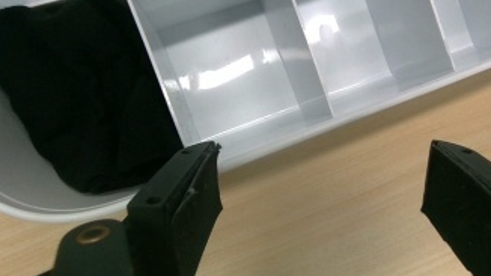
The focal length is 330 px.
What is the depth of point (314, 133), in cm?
11.4
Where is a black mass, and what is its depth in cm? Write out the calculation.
Location: (70, 97)
Edges: (41, 7), (112, 189)
Span in the image = sqrt((112 - 41)^2 + (189 - 7)^2) = 195 px
Physical span ≈ 6.7 cm
Depth = focal length * physical span / span in the image = 330 * 6.7 / 195 = 11.3 cm
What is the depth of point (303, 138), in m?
0.113
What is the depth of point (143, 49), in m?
0.134
